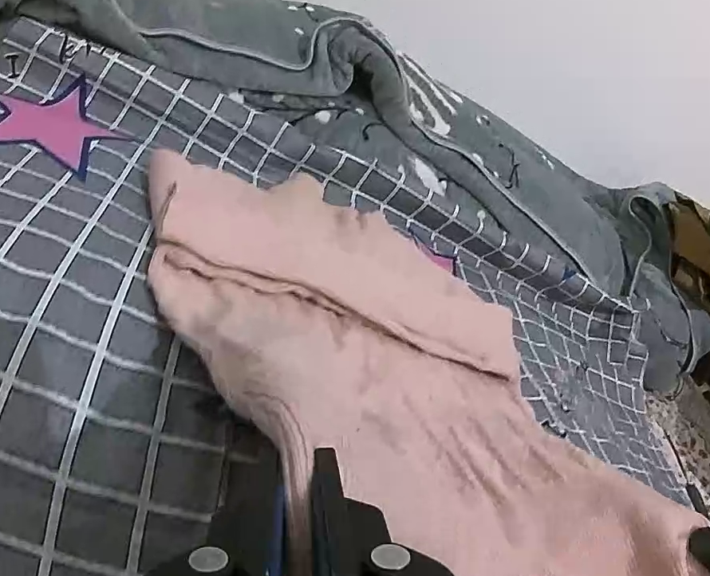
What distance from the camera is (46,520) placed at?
177 mm

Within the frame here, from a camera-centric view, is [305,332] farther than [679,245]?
No

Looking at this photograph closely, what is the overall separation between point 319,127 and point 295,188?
0.384 feet

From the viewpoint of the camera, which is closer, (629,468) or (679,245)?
(629,468)

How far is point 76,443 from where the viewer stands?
203 millimetres

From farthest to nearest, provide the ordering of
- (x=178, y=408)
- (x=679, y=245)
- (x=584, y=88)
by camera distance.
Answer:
(x=584, y=88) → (x=679, y=245) → (x=178, y=408)

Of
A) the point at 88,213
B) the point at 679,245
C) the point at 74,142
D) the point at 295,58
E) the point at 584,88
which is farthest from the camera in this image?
the point at 584,88

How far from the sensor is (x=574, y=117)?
3.265 feet

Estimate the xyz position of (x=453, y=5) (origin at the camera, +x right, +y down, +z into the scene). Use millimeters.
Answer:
(213, -571, 863)

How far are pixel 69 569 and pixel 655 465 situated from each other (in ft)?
2.284

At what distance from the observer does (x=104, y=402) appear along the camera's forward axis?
0.740 feet

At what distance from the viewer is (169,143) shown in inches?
19.61

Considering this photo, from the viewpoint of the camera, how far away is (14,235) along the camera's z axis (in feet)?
0.868

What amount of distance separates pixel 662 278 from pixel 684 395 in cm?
32.8

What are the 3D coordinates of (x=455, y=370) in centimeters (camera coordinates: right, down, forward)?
(9.1, 7.2, 42.7)

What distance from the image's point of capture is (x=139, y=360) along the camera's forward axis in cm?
25.6

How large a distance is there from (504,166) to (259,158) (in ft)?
1.318

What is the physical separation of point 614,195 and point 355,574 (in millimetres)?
1144

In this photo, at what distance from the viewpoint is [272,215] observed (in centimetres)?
44.6

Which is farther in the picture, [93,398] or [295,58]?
[295,58]

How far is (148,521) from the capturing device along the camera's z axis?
0.203m

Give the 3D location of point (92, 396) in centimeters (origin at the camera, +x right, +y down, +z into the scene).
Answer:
(-13.5, 5.5, 22.3)

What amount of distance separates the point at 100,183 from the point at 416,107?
0.523 meters
